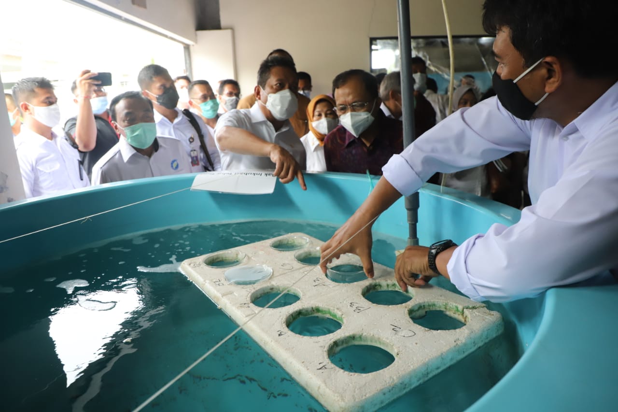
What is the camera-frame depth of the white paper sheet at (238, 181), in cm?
134.5
